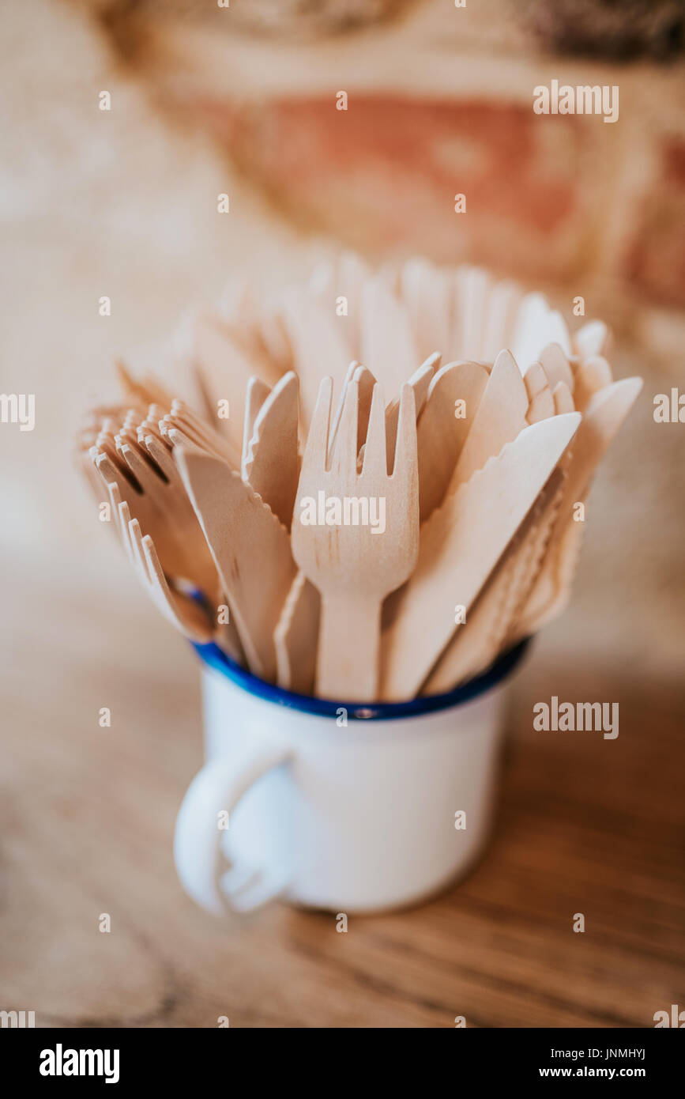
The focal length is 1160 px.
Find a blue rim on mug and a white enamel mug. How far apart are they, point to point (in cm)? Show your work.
Blue rim on mug: pixel (363, 707), depth: about 30.7 cm
White enamel mug: pixel (336, 794), depth: about 32.5 cm
Gap in the image plane: about 2.8 cm
Depth gap = 32.5 - 30.7 = 1.8 cm
Total distance = sqrt(gap in the image plane^2 + depth gap^2) = sqrt(2.8^2 + 1.8^2) = 3.3 cm
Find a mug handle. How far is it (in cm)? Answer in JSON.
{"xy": [208, 834], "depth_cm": 30.4}
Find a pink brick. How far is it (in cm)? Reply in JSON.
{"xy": [422, 177], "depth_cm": 41.2}
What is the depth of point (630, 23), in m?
0.37
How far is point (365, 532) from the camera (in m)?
0.28
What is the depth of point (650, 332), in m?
0.41
